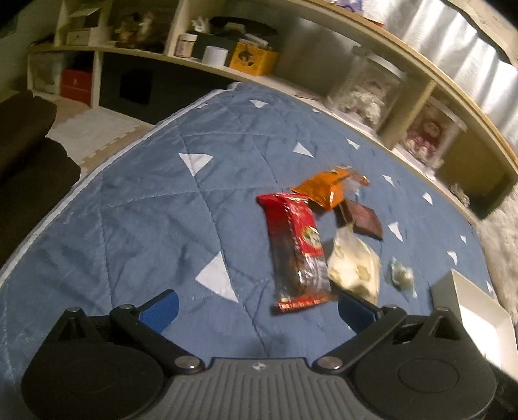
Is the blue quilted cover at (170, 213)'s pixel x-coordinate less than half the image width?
yes

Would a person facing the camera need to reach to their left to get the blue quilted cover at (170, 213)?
no

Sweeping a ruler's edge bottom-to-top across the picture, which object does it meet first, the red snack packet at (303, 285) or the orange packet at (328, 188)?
the red snack packet

